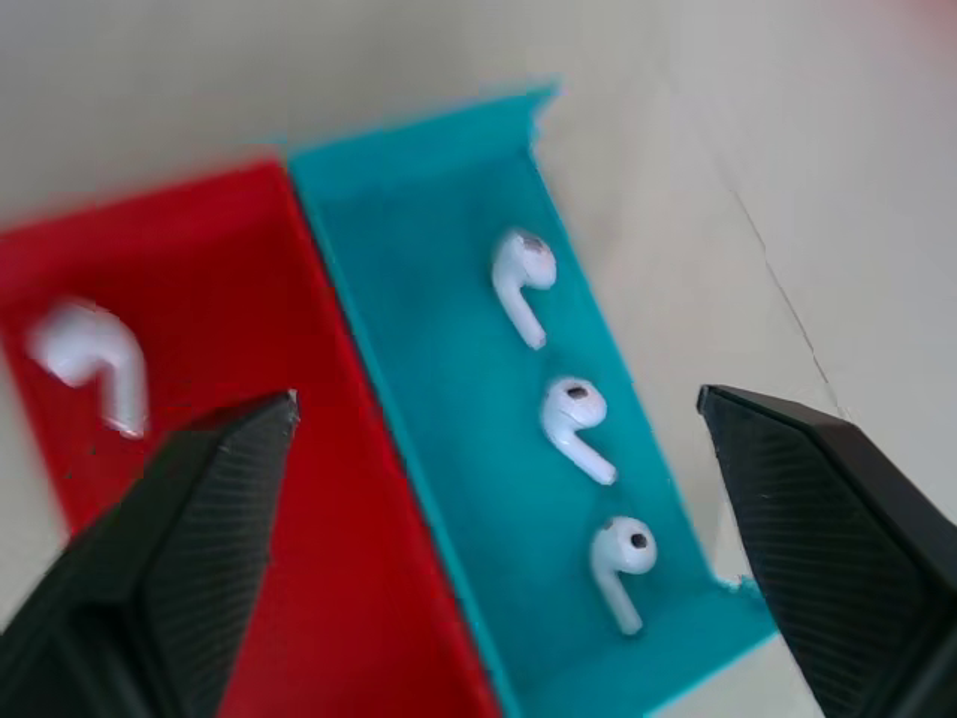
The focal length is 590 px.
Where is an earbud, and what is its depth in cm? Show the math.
Location: (524, 258)
Endpoints: (515, 324), (530, 234)
Apparent size = sqrt((530 - 515)^2 + (324 - 234)^2) = 91 px
Actual size ≈ 3.1 cm
Depth = focal length * actual size / apparent size = 590 * 3.1 / 91 = 20.1 cm
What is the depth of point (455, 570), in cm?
16.1
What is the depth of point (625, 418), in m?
0.20
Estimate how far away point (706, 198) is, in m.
0.23
